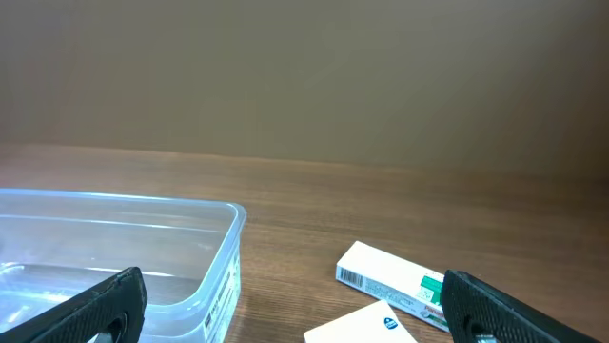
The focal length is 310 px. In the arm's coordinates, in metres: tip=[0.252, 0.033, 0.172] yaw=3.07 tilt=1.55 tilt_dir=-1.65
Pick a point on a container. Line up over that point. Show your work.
Container: at (77, 234)
Spot straight below the gripper: below the picture
Error right in the picture ≈ -0.241 m
Error up in the picture ≈ 0.196 m
Picture right, in the arm's axes = (cos(yaw), sin(yaw)) = (cos(3.07), sin(3.07)) = (-0.997, 0.072)
Picture up, in the arm's axes = (-sin(yaw), cos(yaw)) = (-0.072, -0.997)
Move = error right × picture right + error up × picture up = -0.241 × (-0.997, 0.072) + 0.196 × (-0.072, -0.997) = (0.226, -0.213) m
Goal = tip + move = (0.252, 0.033) + (0.226, -0.213) = (0.478, -0.180) m
Distance to move = √(0.226² + (-0.213)²) = 0.311 m
Lined up before moving (within 0.02 m)? 0.311 ≥ 0.02, so no
